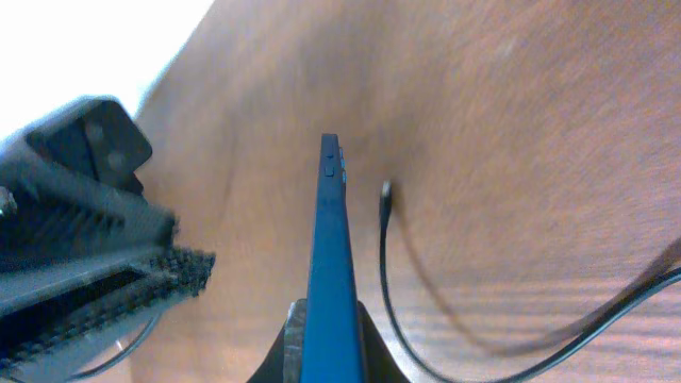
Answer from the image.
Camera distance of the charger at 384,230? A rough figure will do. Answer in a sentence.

The charger at 384,230 sits 266 mm from the camera.

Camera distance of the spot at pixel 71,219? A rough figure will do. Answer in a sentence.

The spot at pixel 71,219 sits 133 mm from the camera.

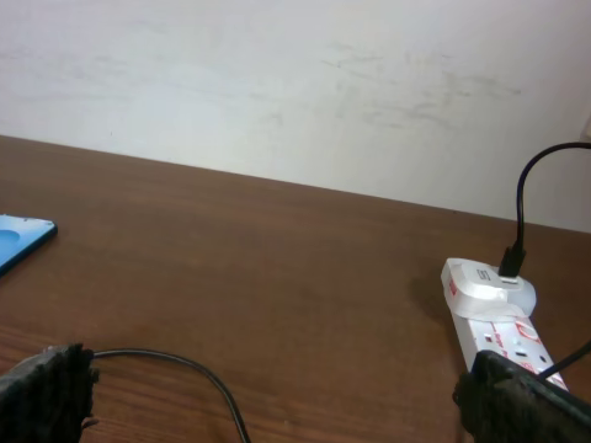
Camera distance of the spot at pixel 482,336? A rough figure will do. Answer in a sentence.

The spot at pixel 482,336 sits 336 mm from the camera.

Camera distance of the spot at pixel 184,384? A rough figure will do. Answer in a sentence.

The spot at pixel 184,384 sits 285 mm from the camera.

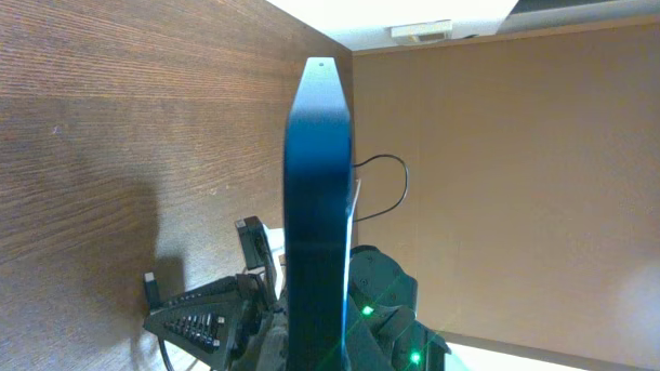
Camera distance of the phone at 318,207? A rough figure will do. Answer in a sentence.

The phone at 318,207 sits 56 mm from the camera.

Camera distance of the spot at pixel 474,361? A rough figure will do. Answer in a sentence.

The spot at pixel 474,361 sits 998 mm from the camera.

